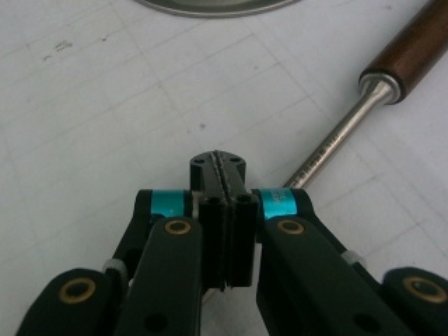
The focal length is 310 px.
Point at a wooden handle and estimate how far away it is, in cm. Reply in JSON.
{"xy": [409, 56], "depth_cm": 10.6}
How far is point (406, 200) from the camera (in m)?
0.102
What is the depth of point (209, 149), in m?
0.118
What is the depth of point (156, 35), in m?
0.143
